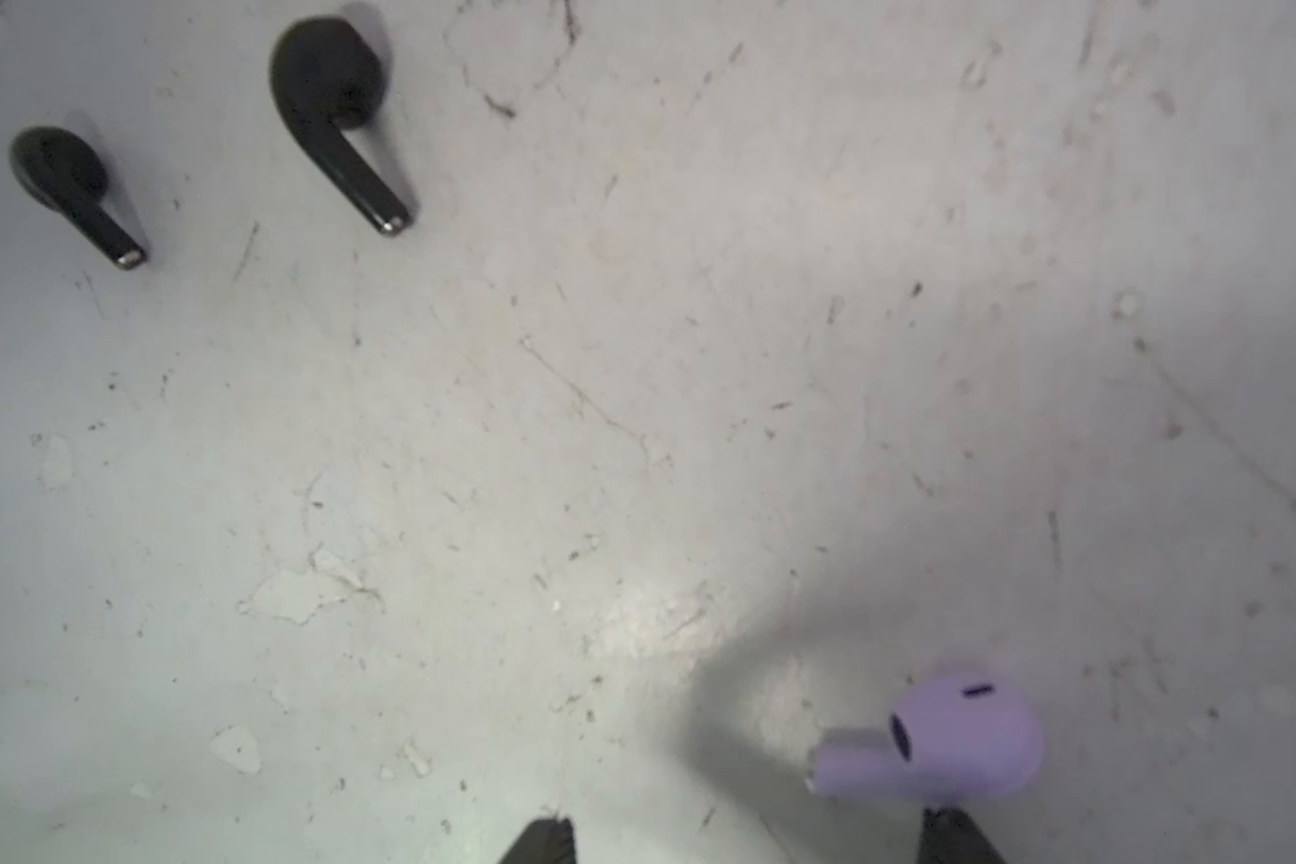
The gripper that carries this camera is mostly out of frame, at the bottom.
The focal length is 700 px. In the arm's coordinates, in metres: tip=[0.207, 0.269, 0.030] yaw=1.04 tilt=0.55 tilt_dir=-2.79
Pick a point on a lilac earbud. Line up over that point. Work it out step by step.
Lilac earbud: pixel (939, 743)
Spot straight below the gripper: (772, 791)
Error right in the picture ~ 0.025 m
Error up in the picture ~ 0.016 m
Picture right, in the arm's axes = (cos(yaw), sin(yaw)) = (cos(1.04), sin(1.04)) = (0.506, 0.862)
Picture up, in the arm's axes = (-sin(yaw), cos(yaw)) = (-0.862, 0.506)
Move = error right * picture right + error up * picture up = 0.025 * (0.506, 0.862) + 0.016 * (-0.862, 0.506) = (-0.001, 0.030) m
Goal = tip + move = (0.207, 0.269) + (-0.001, 0.030) = (0.206, 0.299) m
Distance to move = sqrt((-0.001)**2 + 0.030**2) = 0.030 m
Already lined up (within 0.02 m)? 0.030 >= 0.02, so no
